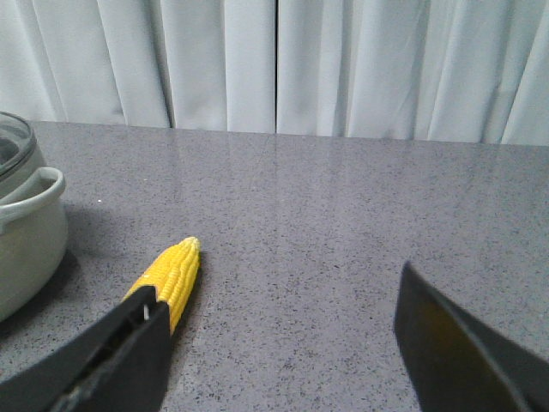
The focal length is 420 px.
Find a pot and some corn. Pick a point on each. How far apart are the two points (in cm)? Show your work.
Pot: pixel (26, 241), depth ≈ 36.4 cm
Corn: pixel (172, 277), depth ≈ 37.7 cm
Offset across the image ≈ 12.6 cm
Depth offset = 37.7 − 36.4 = 1.3 cm
Distance = √(offset across the image² + depth offset²) = √(12.6² + 1.3²) = 12.7 cm
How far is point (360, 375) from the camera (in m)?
0.341
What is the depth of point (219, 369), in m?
0.346
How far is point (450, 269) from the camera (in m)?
0.452
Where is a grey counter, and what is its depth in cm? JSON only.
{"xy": [343, 205], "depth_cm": 56.3}
